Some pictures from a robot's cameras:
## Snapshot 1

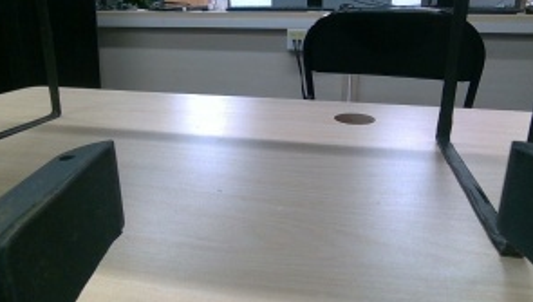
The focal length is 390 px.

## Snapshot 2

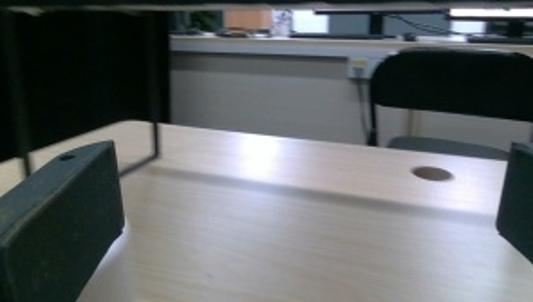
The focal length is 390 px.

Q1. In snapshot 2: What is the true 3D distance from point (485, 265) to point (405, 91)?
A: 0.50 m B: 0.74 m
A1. B

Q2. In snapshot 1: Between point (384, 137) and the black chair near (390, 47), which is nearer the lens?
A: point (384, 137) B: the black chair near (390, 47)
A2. A

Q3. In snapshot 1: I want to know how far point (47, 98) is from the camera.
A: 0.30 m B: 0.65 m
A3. B

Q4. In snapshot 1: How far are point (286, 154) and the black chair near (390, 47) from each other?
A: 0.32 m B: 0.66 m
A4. B

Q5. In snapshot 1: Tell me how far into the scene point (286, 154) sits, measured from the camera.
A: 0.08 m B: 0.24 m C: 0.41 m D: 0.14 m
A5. C

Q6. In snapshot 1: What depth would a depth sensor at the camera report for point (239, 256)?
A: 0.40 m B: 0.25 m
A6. B

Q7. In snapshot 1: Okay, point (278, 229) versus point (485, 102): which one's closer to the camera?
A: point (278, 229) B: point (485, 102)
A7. A

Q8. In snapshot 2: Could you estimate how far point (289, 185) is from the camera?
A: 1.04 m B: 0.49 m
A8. B

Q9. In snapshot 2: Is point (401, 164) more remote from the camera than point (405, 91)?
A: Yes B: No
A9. B

